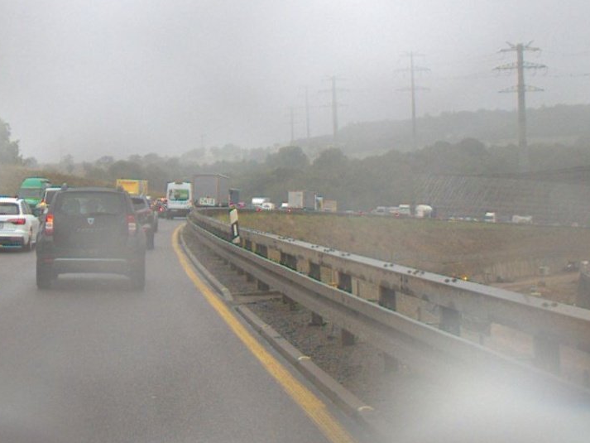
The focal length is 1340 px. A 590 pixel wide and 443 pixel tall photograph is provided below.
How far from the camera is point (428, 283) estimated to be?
31.7 ft

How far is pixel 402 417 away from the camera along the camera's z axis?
9100 mm

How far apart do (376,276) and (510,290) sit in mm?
3519

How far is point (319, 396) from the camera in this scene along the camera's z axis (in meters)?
10.5

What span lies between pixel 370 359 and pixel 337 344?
0.97 metres

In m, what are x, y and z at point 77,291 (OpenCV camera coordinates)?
(-3.45, 1.06, 21.08)

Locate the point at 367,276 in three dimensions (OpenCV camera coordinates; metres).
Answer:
(0.62, 0.44, 11.66)

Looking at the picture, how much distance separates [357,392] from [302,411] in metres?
0.65

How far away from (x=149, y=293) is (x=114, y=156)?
2147 mm

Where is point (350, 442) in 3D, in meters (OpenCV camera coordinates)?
(0.34, 1.34, 8.63)

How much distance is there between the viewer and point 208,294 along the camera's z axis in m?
21.0

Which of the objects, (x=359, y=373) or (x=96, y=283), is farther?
(x=96, y=283)

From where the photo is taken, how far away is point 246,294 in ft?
67.2

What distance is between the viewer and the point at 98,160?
2096 centimetres

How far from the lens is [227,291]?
68.1ft

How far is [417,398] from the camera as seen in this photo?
9.69m

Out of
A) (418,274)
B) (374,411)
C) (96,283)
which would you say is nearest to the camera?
(374,411)

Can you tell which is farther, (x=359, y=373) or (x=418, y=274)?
(x=359, y=373)

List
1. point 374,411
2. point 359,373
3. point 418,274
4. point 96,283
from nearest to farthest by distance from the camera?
point 374,411, point 418,274, point 359,373, point 96,283

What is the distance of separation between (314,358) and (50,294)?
30.2ft

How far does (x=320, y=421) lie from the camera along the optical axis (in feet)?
30.3

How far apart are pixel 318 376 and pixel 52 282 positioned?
34.4 feet
